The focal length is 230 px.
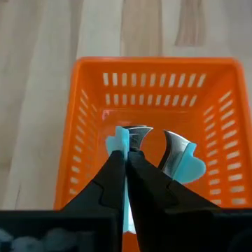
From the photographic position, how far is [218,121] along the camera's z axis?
0.17 meters

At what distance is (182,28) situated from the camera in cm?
23.7

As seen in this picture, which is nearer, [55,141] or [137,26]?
[55,141]

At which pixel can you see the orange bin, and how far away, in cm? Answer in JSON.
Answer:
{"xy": [94, 126], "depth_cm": 18.8}

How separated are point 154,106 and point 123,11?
4.83 inches

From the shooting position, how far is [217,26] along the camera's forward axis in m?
0.24

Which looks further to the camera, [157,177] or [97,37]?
[97,37]

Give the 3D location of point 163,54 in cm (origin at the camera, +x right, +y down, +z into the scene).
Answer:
(3.6, -7.1, 22.7)

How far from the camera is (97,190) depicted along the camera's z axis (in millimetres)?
68

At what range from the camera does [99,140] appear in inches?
7.64

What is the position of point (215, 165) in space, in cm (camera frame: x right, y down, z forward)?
(6.6, 2.9, 17.2)

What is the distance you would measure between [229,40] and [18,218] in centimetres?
25.1

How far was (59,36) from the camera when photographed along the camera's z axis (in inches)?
9.31

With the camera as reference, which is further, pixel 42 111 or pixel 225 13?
pixel 225 13

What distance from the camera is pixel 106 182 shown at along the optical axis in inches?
2.86

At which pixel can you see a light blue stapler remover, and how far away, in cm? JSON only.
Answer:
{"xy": [192, 168], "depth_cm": 14.2}

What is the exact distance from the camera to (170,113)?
202 millimetres

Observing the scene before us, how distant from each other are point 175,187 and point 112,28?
0.687ft

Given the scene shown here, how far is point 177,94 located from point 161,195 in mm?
130
